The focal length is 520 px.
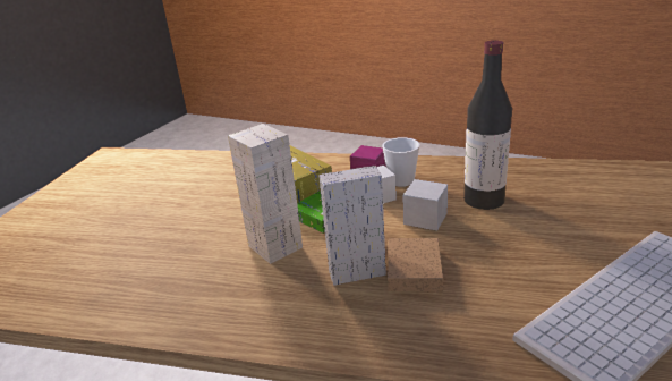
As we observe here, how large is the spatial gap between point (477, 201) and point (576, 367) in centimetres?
39.6

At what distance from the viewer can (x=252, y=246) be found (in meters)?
0.908

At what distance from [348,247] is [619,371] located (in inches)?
14.80

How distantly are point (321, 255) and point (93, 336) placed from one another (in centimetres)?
36.7

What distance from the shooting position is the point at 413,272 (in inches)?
30.76

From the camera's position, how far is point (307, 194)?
1.021 m

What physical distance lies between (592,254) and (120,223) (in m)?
0.861

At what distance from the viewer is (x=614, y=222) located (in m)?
0.901

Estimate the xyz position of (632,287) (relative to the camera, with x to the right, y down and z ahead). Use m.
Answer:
(0.414, 0.135, 0.731)

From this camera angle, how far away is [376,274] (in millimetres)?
817

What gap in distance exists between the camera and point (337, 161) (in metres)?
1.202

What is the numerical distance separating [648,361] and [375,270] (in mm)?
371

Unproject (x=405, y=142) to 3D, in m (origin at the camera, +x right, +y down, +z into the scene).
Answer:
(0.145, -0.101, 1.087)

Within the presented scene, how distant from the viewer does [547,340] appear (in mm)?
658

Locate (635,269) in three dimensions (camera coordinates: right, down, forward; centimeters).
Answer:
(43.7, 11.5, 76.5)

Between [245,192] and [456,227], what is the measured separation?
377mm

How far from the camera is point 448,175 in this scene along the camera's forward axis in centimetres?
110.1

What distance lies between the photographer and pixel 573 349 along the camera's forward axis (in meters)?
0.646
